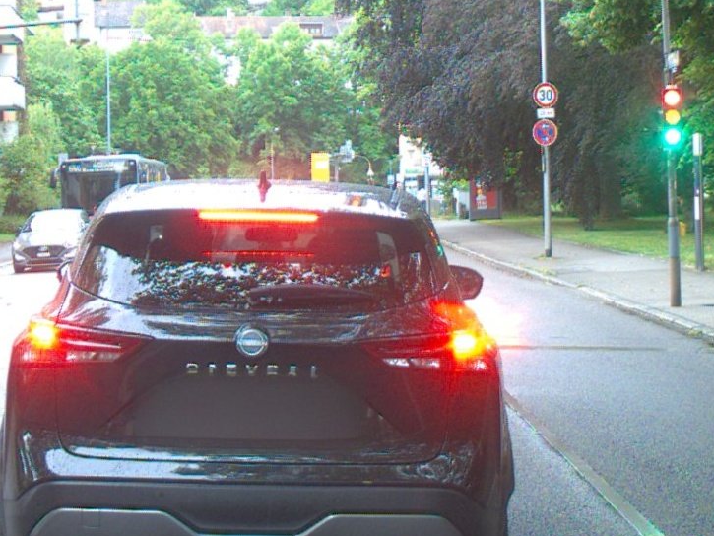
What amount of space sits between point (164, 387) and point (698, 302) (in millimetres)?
19062

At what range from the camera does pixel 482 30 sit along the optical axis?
55825mm

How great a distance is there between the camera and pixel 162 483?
5085 mm

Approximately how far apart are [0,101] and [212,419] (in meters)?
61.8

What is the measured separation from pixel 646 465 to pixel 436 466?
187 inches

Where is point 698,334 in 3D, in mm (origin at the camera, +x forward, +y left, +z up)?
(19875, -4238, -781)

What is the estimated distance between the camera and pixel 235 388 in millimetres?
5136

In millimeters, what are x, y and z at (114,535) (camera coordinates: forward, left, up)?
(5078, 769, -810)

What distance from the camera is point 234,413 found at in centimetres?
507

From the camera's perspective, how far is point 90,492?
5.08 meters

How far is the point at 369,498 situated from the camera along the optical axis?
5.08 m

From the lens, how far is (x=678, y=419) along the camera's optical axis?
39.0 feet

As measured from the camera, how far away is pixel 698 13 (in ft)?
117

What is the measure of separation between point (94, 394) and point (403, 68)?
53902 mm

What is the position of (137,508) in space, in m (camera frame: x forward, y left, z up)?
(5.14, 0.71, -0.74)

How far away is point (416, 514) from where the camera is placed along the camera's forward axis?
5.09 metres
